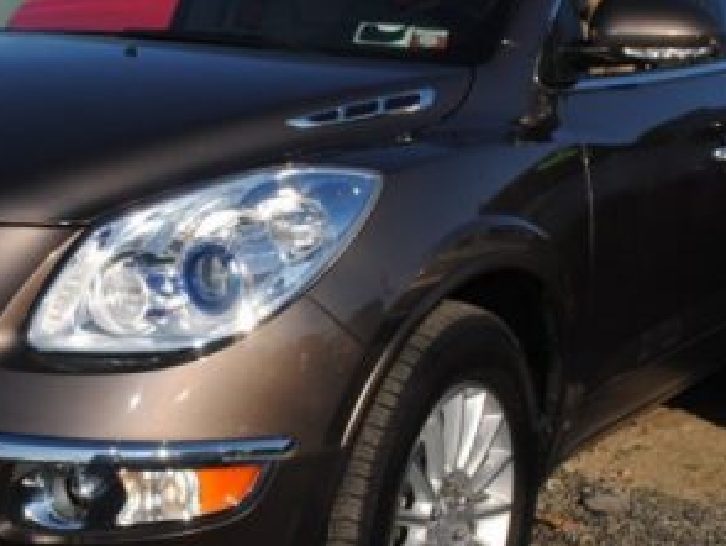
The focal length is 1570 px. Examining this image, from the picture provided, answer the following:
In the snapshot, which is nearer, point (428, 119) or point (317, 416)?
point (317, 416)

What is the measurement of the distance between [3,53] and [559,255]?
1309mm

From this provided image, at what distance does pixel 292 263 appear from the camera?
8.92ft

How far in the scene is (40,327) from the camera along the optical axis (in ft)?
8.39

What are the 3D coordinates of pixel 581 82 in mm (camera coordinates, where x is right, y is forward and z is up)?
(506, 3705, 443)

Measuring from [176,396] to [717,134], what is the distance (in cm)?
227

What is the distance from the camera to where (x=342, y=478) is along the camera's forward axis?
9.03ft

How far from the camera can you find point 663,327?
164 inches

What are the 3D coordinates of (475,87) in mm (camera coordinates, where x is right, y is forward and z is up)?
(238, 3371, 395)

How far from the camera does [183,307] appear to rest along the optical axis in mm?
2601

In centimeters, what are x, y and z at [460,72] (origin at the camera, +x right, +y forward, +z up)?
(21, 340, 43)

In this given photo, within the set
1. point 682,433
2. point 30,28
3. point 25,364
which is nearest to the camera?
point 25,364

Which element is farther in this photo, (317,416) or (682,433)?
(682,433)

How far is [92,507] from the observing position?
2.51 metres

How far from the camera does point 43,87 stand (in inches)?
122

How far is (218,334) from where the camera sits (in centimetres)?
258

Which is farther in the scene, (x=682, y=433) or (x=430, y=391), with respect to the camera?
(x=682, y=433)

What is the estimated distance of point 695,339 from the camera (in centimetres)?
442

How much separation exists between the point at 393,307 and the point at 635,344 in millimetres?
1355

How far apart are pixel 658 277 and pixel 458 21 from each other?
899 mm

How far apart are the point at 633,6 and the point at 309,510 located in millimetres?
1572

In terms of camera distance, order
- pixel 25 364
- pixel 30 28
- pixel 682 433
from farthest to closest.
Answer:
pixel 682 433
pixel 30 28
pixel 25 364

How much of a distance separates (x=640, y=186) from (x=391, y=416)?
1305mm
